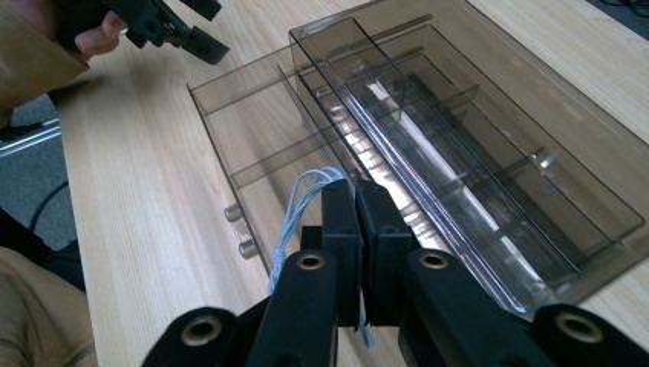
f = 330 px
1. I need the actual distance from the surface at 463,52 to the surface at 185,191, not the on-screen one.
Approximately 27.0 cm.
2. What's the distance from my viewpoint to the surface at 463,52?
Approximately 27.6 cm.
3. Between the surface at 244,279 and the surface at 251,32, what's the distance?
Approximately 29.7 cm.
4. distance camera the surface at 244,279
Approximately 26.4 cm.
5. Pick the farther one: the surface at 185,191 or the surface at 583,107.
The surface at 185,191.
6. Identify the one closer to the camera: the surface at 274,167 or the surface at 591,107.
The surface at 591,107.
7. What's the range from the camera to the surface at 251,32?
Approximately 40.5 cm.
